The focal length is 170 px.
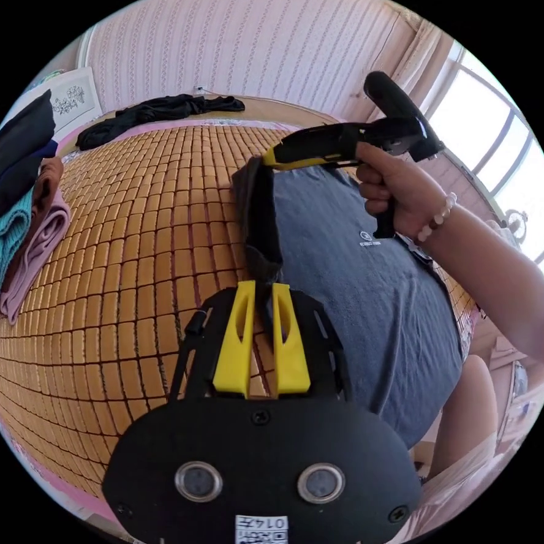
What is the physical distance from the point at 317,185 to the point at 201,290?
34.9 cm

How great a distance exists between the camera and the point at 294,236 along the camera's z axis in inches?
10.67

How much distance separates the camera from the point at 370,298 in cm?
25.1

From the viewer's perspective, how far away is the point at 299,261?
249 millimetres

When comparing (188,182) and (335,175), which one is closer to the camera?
(188,182)

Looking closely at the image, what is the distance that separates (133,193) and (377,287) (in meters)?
0.48

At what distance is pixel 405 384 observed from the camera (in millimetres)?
193

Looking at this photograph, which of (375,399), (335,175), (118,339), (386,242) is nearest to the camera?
(118,339)

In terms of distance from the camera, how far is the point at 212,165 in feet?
1.08

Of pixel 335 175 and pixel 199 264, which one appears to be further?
pixel 335 175

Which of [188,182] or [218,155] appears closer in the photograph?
[188,182]

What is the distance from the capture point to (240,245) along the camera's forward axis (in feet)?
0.79

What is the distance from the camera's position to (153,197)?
0.804 feet

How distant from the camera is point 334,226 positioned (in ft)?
1.03

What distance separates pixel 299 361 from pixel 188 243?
214 mm

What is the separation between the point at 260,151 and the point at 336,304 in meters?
0.44

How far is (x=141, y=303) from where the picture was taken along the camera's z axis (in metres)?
0.17

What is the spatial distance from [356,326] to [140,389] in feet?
0.92

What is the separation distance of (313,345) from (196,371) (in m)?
0.05

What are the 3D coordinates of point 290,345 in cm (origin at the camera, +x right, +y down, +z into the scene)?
(0.9, 3.4, 7.5)

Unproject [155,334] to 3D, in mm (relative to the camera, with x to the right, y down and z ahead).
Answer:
(-128, 67, 155)

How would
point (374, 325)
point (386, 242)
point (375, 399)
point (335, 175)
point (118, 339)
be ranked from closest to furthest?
point (118, 339) → point (375, 399) → point (374, 325) → point (386, 242) → point (335, 175)

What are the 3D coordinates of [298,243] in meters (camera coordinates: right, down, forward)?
(0.042, -0.045, 0.265)
